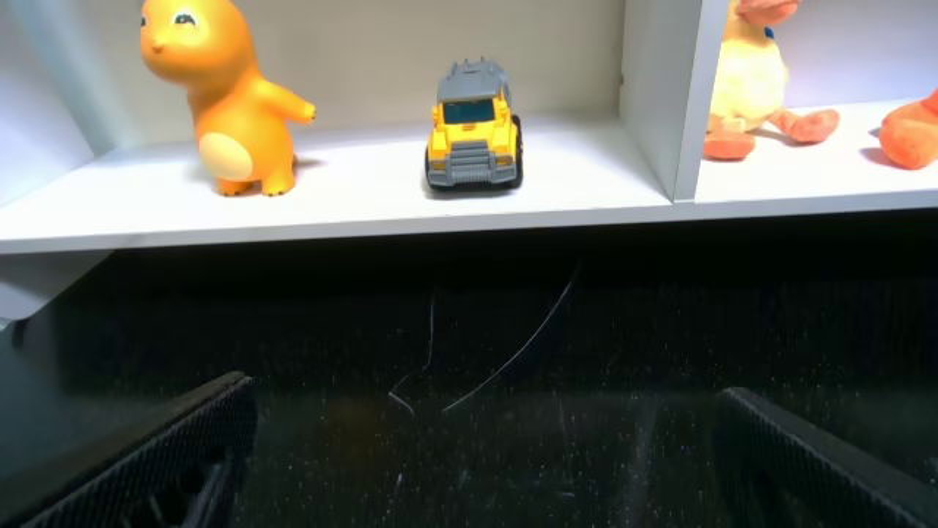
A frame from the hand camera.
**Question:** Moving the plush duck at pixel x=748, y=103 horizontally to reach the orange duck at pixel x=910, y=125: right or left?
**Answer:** right

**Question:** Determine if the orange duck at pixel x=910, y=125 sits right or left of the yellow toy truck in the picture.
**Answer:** right

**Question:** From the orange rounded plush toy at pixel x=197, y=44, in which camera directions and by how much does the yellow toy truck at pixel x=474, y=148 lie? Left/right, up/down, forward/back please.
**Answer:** right: 6.6 inches / down: 2.4 inches / forward: 0.5 inches

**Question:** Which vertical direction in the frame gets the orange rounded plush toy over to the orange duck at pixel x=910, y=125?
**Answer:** down

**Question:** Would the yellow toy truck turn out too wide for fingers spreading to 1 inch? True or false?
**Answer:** true

